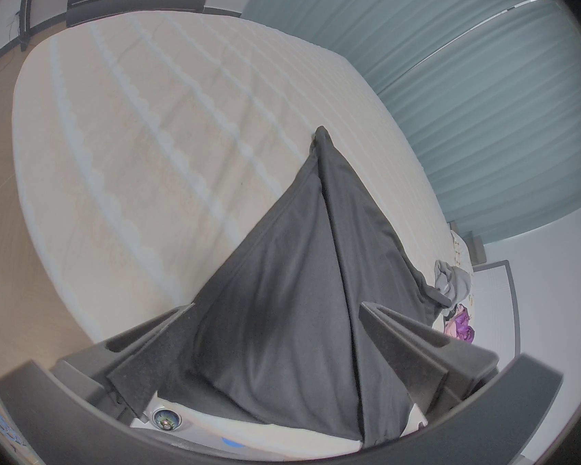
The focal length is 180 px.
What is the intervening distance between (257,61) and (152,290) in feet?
1.366

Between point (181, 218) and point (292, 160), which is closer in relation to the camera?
point (181, 218)

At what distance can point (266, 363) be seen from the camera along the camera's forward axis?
0.468ft

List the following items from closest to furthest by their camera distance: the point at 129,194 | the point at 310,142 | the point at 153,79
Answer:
1. the point at 129,194
2. the point at 153,79
3. the point at 310,142

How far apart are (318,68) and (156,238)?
64.0 cm

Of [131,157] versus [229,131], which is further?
[229,131]

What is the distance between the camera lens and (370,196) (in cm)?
33.0

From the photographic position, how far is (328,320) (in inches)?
7.74

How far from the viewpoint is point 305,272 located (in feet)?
0.636

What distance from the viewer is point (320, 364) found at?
0.574ft

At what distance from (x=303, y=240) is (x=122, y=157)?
0.668ft

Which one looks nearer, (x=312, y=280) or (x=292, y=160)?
(x=312, y=280)

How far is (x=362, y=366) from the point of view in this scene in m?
0.212

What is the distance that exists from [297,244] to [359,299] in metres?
0.128

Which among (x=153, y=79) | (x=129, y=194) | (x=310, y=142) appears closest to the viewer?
(x=129, y=194)

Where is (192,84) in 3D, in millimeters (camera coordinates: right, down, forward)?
(-126, -192, 164)

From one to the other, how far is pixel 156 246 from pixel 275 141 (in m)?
0.193

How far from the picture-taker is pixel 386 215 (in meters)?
0.375

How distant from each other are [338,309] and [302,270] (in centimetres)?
7.5

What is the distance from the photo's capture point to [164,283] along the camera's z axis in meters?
0.118

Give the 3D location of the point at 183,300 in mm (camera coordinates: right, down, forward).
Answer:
(-86, 56, 124)

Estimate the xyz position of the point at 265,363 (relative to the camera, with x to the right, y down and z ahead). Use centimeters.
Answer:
(-2.2, 12.1, 14.2)

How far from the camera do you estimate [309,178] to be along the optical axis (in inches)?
9.37
